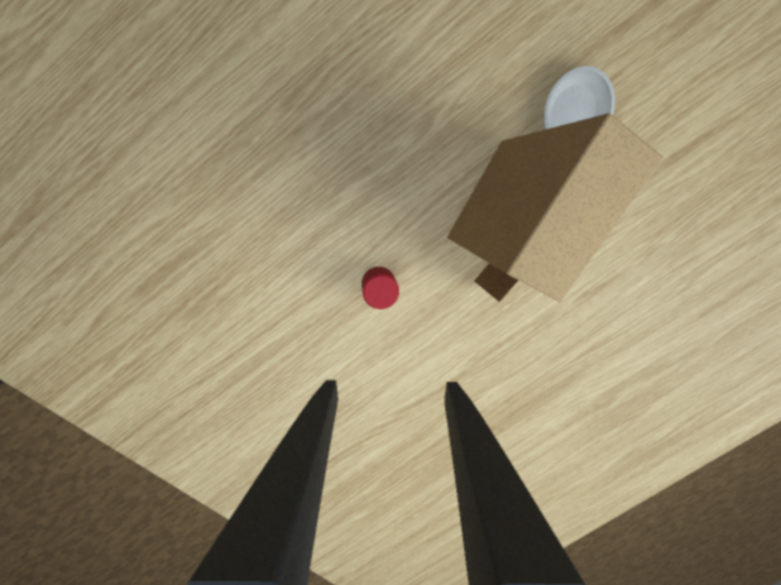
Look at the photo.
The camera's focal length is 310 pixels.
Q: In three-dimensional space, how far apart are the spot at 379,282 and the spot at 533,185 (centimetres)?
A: 12
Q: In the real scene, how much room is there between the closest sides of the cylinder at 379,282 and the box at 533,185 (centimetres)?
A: 5
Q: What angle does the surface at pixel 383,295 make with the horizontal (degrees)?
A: 0
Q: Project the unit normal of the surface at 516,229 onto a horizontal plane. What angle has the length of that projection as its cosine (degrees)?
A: 0
